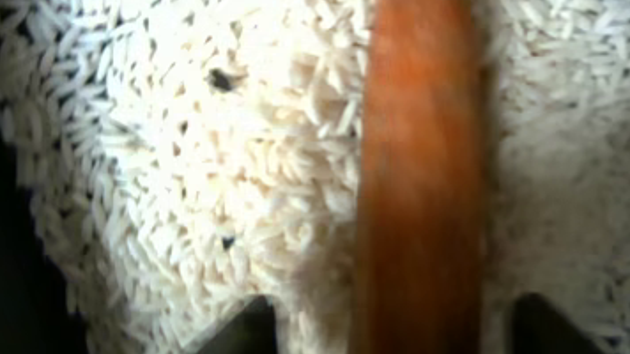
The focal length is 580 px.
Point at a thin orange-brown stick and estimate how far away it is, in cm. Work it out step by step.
Pixel: (423, 192)
Edges: (361, 177), (483, 179)
Size in the image = √((483 - 361)² + (179 - 177)²) = 122 px
Physical size ≈ 1.9 cm
Distance from the camera = focal length · physical size / size in the image = 580 · 1.9 / 122 = 9.0 cm
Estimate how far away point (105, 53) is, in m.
0.10
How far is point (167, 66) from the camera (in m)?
0.10
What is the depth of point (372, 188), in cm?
9.0
